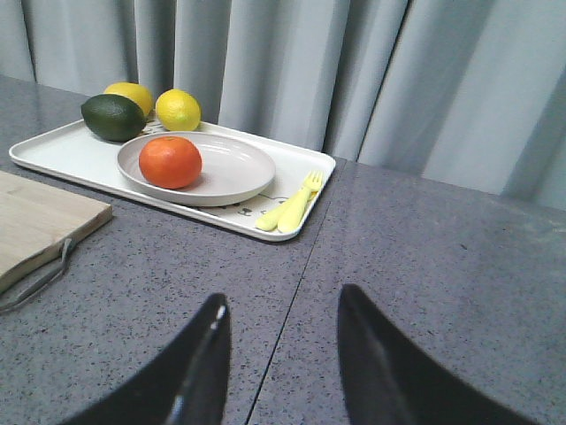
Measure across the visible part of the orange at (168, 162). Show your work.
True size: about 7.1 cm
Edge pixels: (139, 162), (202, 162)
Apparent size = 202 - 139 = 63 px
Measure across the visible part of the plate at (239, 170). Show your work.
True size: about 19.5 cm
Edge pixels: (118, 163), (274, 174)
Apparent size = sqrt((274 - 118)^2 + (174 - 163)^2) = 156 px
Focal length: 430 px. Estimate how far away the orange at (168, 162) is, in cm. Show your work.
Depth = focal length * true size / apparent size = 430 * 7.1 / 63 = 48.5 cm
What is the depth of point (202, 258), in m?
0.43
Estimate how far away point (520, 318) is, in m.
0.42
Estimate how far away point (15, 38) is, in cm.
78.4
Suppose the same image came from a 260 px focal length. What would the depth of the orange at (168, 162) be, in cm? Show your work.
Depth = focal length * true size / apparent size = 260 * 7.1 / 63 = 29.3 cm
